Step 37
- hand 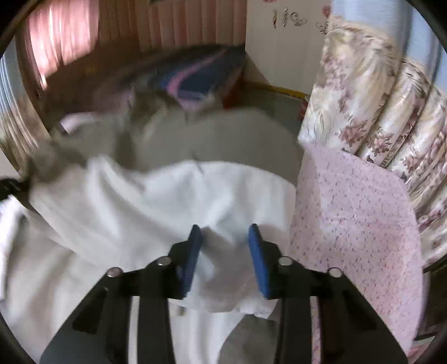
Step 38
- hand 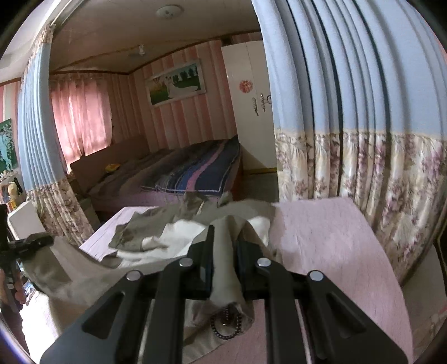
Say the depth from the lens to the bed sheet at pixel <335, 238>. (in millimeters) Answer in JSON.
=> {"value_mm": 358}
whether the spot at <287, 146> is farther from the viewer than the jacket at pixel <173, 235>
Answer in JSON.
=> {"value": true}
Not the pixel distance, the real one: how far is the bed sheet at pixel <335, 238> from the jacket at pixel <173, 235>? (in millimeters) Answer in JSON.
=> {"value_mm": 433}
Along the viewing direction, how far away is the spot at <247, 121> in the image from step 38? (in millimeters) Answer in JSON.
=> {"value_mm": 2508}
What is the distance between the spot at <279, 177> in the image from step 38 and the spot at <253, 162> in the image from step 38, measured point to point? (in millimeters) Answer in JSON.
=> {"value_mm": 2141}
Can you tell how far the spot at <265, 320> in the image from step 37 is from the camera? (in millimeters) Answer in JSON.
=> {"value_mm": 106}
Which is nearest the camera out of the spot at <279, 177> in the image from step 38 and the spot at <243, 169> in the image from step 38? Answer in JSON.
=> {"value": "spot at <279, 177> in the image from step 38"}
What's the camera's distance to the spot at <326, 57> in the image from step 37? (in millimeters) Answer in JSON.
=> {"value_mm": 213}
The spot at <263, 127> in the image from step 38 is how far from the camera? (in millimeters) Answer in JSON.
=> {"value_mm": 2487}
